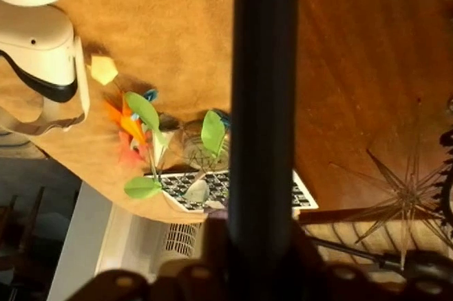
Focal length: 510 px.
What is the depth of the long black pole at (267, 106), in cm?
13.5
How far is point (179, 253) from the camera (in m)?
1.76
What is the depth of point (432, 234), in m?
1.68
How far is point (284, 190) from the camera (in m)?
0.14
